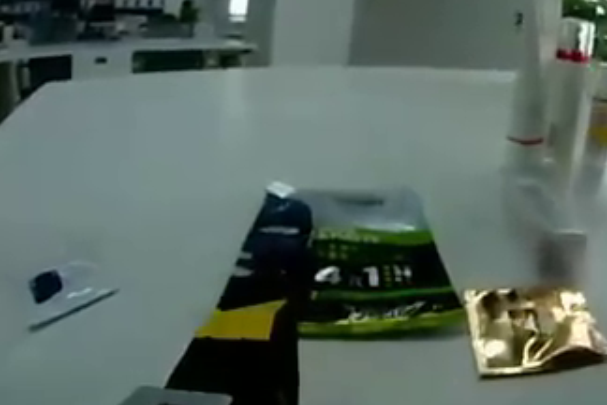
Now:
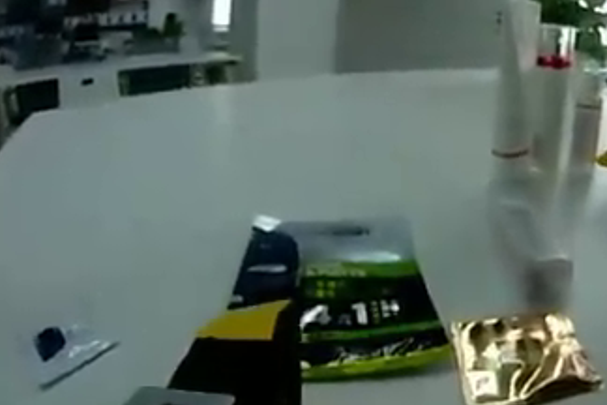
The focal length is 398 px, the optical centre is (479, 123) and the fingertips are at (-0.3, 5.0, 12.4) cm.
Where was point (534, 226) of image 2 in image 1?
[548, 202]
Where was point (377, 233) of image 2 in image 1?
[391, 204]
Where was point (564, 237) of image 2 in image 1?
[578, 218]
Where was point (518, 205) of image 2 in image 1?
[532, 183]
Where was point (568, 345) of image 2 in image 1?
[581, 318]
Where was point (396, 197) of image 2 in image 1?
[408, 175]
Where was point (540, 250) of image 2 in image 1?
[554, 223]
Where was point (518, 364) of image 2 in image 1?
[531, 332]
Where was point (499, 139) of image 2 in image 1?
[515, 125]
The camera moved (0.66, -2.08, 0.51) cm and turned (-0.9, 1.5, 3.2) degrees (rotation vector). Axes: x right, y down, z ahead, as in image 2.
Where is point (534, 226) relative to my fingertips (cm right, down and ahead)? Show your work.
Same point in image 1: (548, 202)
Lens distortion: small
With the camera's turn undone = (548, 202) rotated by (0.9, -1.5, -3.2) degrees = (541, 192)
Shift in y = 192 - 226 = -34 px
Pixels from centre = 192 - 123 = 69 px
Depth = (focal length × move down - pixels from centre × move ahead) / shift = (398 × (-2.08) - 69 × 0.51) / (-34) = (-827.84 - 35.19) / (-34) = -863.03 / (-34) = 25.4 cm
Right of the camera ≈ 3.6 cm
Down from the camera ≈ 6.7 cm
Offset = (right, down, depth) - fingertips = (3.6, 6.7, 25.4) - (-0.3, 5.0, 12.4) = (3.9, 1.7, 13.0) cm
Would the fingertips close on that exact spot? no
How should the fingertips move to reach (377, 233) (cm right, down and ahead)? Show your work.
Same point in image 1: (391, 204)
Lens distortion: too large to triangulate
Depth by eye ≈ 27.8 cm
Right of the camera ≈ -7.5 cm
Down from the camera ≈ 8.0 cm
Offset = (right, down, depth) - fingertips = (-7.5, 8.0, 27.8) - (-0.3, 5.0, 12.4) = (-7.2, 3.0, 15.4) cm
Would the fingertips close on that exact spot? no
